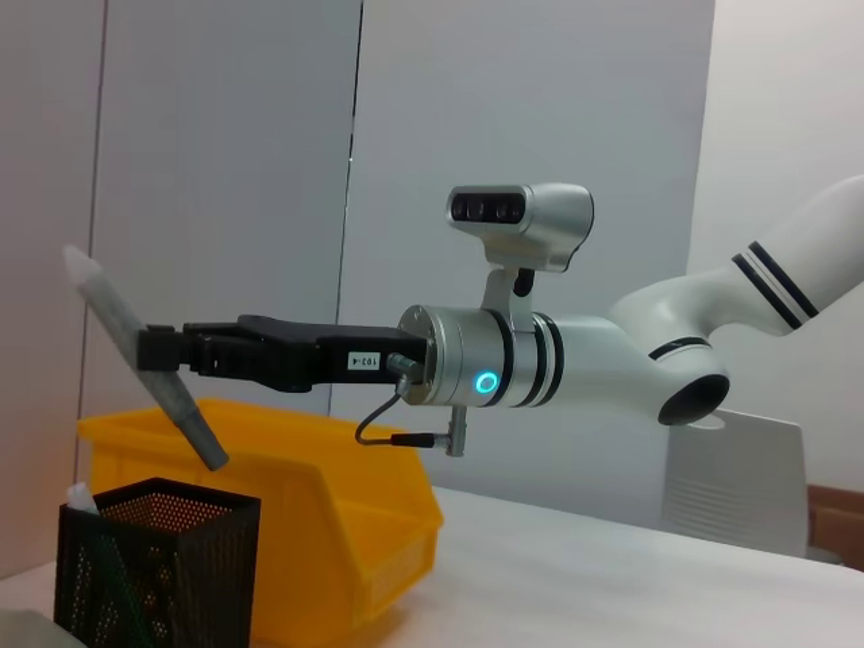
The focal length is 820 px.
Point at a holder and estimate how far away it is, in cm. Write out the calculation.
Location: (159, 567)
Opposite edges: (56, 559), (256, 569)
Size in the image = sqrt((256 - 56)^2 + (569 - 559)^2) = 200 px
True size ≈ 9.8 cm
Distance = focal length * true size / size in the image = 820 * 9.8 / 200 = 40.2 cm
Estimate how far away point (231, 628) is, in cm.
43.2
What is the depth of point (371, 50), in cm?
98.7
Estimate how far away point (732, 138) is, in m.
2.487
